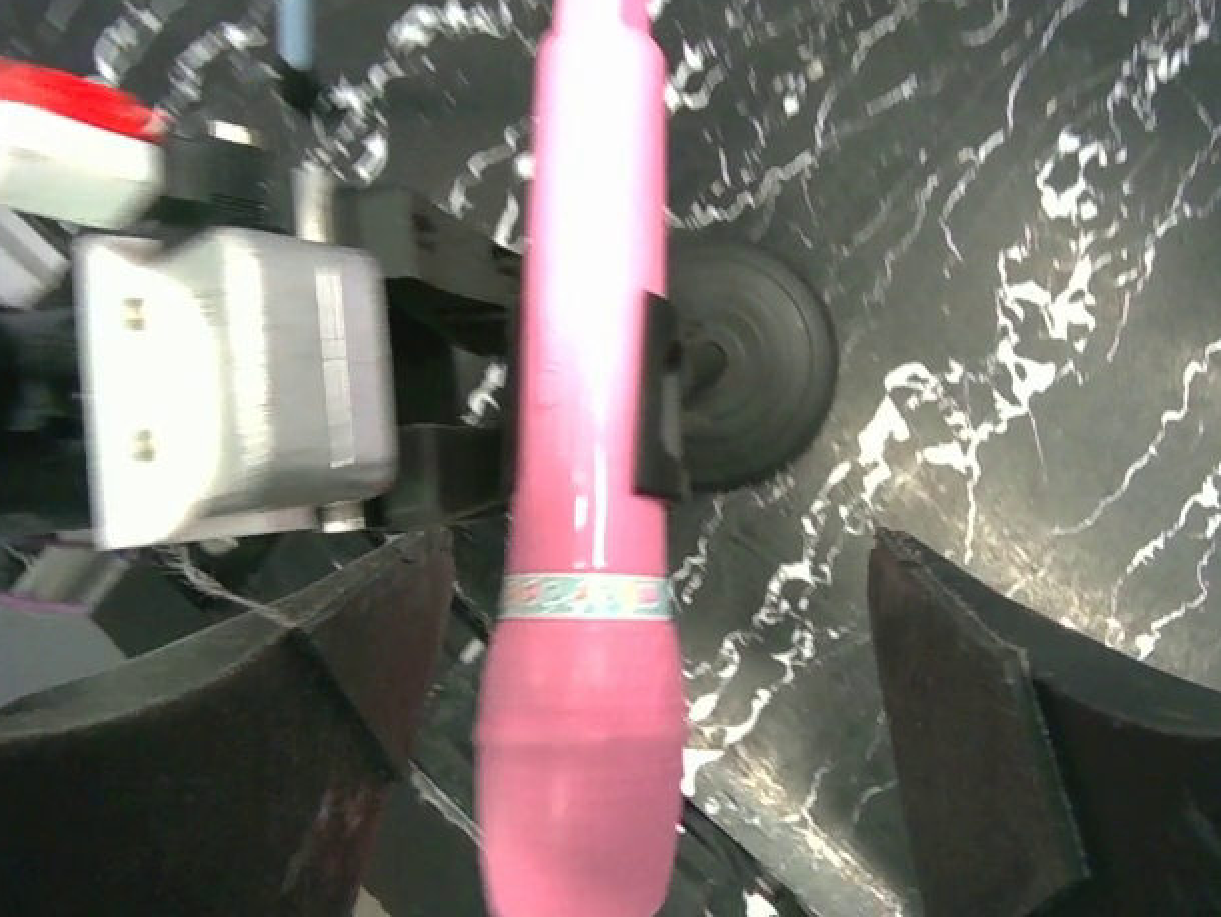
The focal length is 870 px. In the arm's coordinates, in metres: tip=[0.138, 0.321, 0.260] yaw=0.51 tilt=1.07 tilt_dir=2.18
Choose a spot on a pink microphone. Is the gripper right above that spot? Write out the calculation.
Pink microphone: pixel (581, 695)
Where the gripper would land: (773, 584)
Offset right in the picture ~ -0.021 m
Offset up in the picture ~ -0.027 m
Picture right, in the arm's axes = (cos(yaw), sin(yaw)) = (cos(0.51), sin(0.51)) = (0.873, 0.488)
Picture up, in the arm's axes = (-sin(yaw), cos(yaw)) = (-0.488, 0.873)
Move = offset right * picture right + offset up * picture up = -0.021 * (0.873, 0.488) + (-0.027) * (-0.488, 0.873) = (-0.005, -0.034) m
New position = tip + move = (0.138, 0.321) + (-0.005, -0.034) = (0.133, 0.287) m
Length of the move = sqrt((-0.005)**2 + (-0.034)**2) = 0.034 m
Lined up (within 0.02 m)? 0.034 >= 0.02, so no
